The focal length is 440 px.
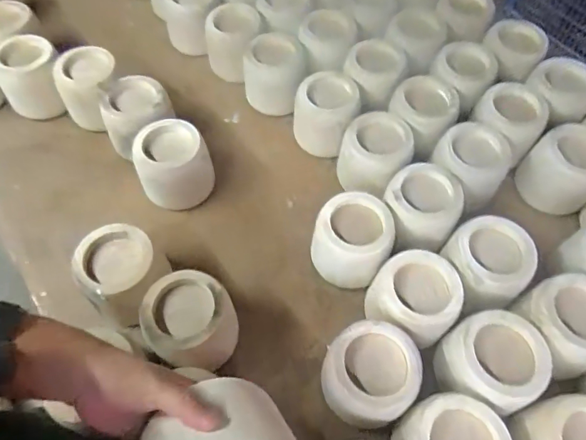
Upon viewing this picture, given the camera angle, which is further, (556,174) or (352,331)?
(556,174)

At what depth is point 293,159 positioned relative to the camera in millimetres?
918

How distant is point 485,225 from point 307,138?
1.208 feet

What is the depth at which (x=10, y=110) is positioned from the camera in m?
0.91

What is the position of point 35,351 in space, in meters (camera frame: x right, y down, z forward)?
(-0.221, 0.113, 0.377)

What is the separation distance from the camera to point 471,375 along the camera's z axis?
59.6cm

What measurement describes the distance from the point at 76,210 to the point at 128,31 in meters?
0.50

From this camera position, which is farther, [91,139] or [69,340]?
[91,139]

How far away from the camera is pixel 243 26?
96.6 centimetres

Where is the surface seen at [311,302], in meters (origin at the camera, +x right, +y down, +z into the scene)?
(0.032, 0.140, 0.750)

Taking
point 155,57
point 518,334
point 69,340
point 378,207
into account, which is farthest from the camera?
point 155,57

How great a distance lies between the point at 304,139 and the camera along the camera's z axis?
87.4 centimetres

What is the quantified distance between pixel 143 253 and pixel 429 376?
0.48m

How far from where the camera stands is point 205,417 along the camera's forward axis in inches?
14.15

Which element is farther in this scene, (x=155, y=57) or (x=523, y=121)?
(x=155, y=57)

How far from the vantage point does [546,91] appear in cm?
84.0

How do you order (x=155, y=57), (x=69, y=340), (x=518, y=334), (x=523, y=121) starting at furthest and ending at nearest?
1. (x=155, y=57)
2. (x=523, y=121)
3. (x=518, y=334)
4. (x=69, y=340)

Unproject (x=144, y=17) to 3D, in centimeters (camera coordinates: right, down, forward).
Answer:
(-37.7, -51.4, 111.5)

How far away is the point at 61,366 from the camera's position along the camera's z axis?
382mm

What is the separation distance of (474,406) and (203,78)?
83.8 cm

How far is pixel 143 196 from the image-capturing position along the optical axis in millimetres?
886

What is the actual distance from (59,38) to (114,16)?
14.8 centimetres

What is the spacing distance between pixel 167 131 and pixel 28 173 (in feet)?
1.15
